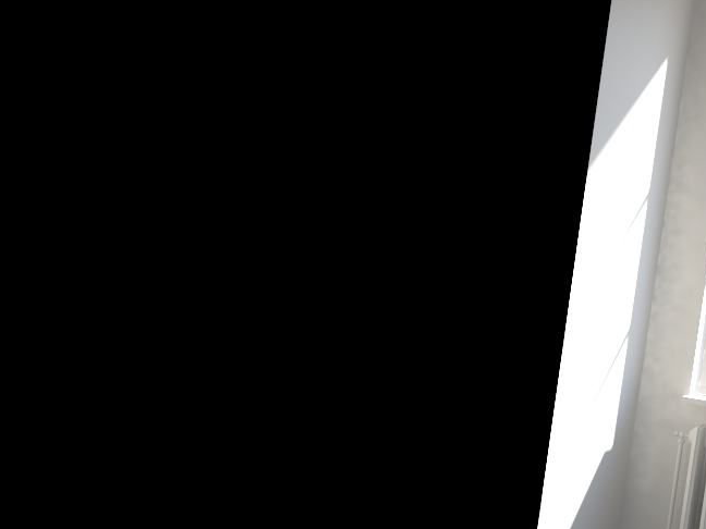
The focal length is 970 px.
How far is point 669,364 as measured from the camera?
11.1 ft

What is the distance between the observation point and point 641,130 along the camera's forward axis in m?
3.06

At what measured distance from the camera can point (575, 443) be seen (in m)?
2.86

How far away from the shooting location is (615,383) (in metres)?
3.15

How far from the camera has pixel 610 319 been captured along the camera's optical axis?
9.90ft

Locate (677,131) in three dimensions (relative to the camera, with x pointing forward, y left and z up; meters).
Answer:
(3.45, -1.16, 0.48)

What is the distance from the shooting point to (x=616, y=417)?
10.5 feet

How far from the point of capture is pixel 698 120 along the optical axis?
3.41m

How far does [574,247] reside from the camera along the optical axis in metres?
2.03

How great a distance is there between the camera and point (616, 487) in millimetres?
3322

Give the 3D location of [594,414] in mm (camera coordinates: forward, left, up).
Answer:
(2988, -759, -471)
